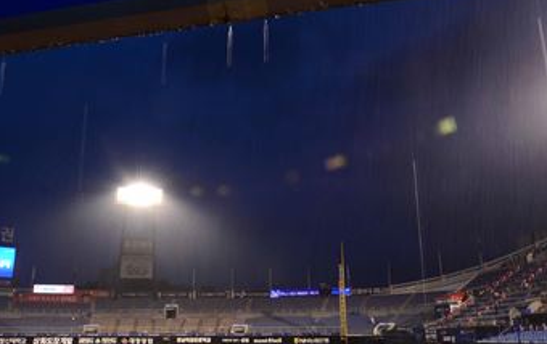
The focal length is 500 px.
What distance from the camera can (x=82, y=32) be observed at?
2.02 meters

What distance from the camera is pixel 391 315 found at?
57772 mm

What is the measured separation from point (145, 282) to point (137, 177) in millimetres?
11941

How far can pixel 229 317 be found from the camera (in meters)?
58.6

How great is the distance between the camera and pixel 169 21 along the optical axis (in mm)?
1980

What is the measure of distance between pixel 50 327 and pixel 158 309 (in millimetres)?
12368

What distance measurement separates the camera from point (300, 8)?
6.40ft

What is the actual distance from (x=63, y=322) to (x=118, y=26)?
62.7 meters

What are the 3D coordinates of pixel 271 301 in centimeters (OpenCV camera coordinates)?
(-41, 1629, 6191)

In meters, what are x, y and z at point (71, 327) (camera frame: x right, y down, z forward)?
(-23.24, 17.86, 55.56)

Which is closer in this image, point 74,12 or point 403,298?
point 74,12

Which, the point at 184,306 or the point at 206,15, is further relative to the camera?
the point at 184,306

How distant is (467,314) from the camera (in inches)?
2009

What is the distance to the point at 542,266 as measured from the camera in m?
49.5

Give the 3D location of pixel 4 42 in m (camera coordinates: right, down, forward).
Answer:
(-1.11, -0.53, 2.06)

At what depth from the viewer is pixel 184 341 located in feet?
131

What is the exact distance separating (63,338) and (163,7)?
42.5 metres

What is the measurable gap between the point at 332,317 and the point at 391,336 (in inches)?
884

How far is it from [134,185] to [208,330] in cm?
1889

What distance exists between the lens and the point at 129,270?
5238cm

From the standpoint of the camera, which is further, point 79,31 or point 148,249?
point 148,249
